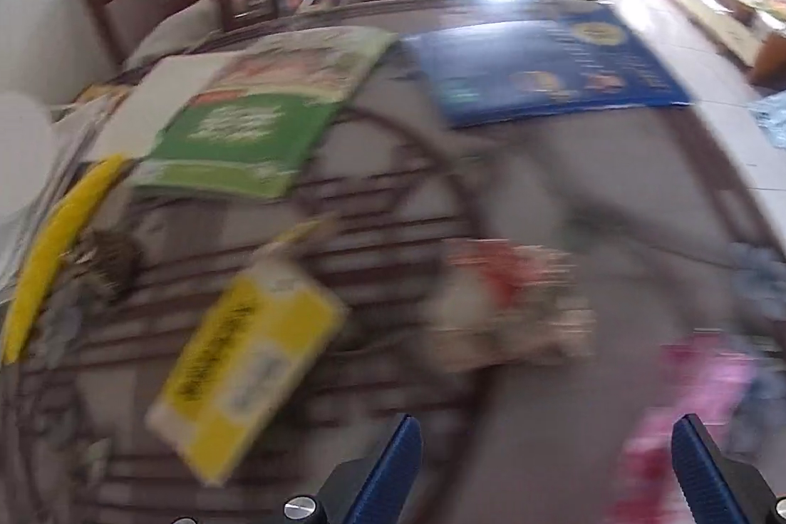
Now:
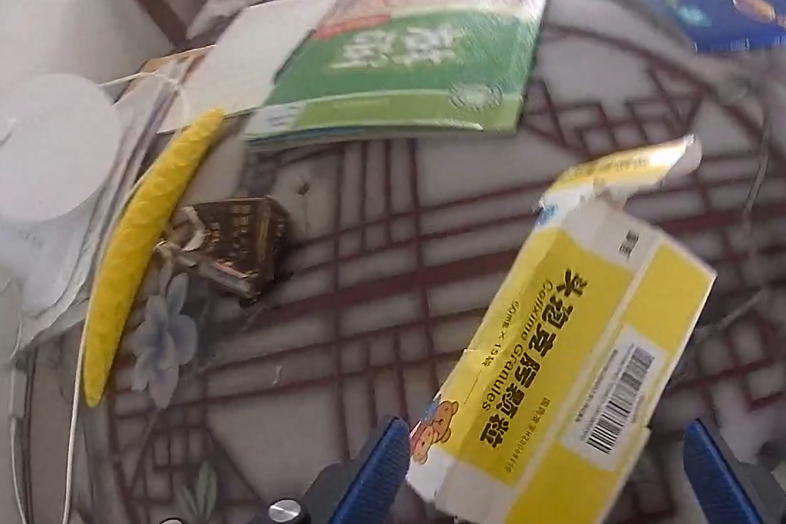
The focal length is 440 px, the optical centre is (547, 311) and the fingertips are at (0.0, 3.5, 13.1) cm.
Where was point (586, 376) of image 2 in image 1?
[242, 369]
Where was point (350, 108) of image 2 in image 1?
[191, 172]
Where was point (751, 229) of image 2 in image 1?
[420, 280]
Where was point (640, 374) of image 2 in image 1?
[271, 372]
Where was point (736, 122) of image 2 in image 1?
[451, 191]
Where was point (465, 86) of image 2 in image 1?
[261, 162]
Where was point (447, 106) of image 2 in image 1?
[245, 178]
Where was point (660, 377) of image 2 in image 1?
[283, 375]
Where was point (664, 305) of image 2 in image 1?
[298, 329]
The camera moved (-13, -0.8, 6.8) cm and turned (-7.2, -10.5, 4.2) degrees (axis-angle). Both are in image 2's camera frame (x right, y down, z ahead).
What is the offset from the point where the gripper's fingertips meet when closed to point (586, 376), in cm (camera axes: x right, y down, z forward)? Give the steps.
In image 1: (242, 369)
Lens distortion: too large to triangulate
Depth by eye ≈ 13.9 cm
Right of the camera = (x - centre x) * depth / focal length = (586 - 547) * 13.9 / 440 = 1.2 cm
Down from the camera = (y - centre y) * depth / focal length = (376 - 311) * 13.9 / 440 = 2.1 cm
Offset = (right, down, depth) - fingertips = (1.2, 2.1, 13.9) - (0.0, 3.5, 13.1) = (1.2, -1.4, 0.8) cm
Would the fingertips close on that exact spot? maybe
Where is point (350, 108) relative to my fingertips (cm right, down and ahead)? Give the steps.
In image 1: (191, 172)
Lens distortion: too large to triangulate
Depth by eye ≈ 21.9 cm
Right of the camera ≈ -11.6 cm
Down from the camera ≈ -12.0 cm
Offset = (right, down, depth) - fingertips = (-11.6, -12.0, 21.9) - (0.0, 3.5, 13.1) = (-11.6, -15.5, 8.8) cm
Would the fingertips close on that exact spot? no
